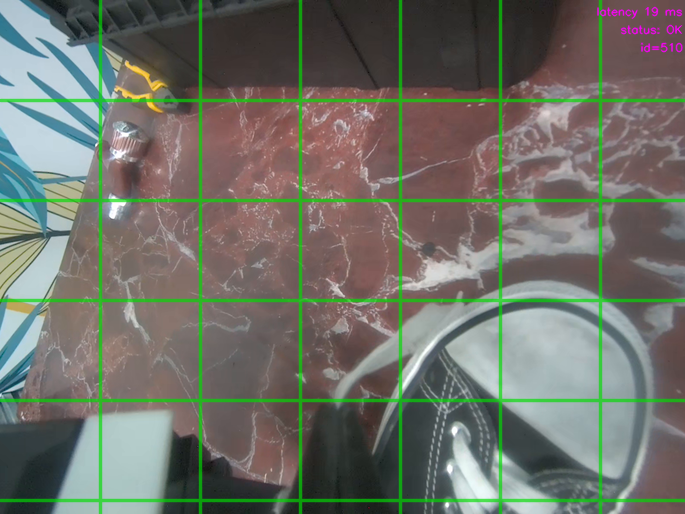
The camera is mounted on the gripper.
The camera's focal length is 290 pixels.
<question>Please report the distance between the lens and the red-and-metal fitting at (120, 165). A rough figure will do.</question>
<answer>35 centimetres.</answer>
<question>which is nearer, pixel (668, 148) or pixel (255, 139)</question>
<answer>Pixel (668, 148).</answer>
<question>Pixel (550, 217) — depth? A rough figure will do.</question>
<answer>16 centimetres.</answer>
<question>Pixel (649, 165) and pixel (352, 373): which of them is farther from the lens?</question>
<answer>Pixel (352, 373).</answer>
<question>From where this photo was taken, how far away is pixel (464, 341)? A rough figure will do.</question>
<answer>14 centimetres.</answer>
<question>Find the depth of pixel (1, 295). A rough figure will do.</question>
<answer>44 centimetres.</answer>
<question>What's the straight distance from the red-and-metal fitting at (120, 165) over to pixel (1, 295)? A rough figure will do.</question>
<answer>32 centimetres.</answer>
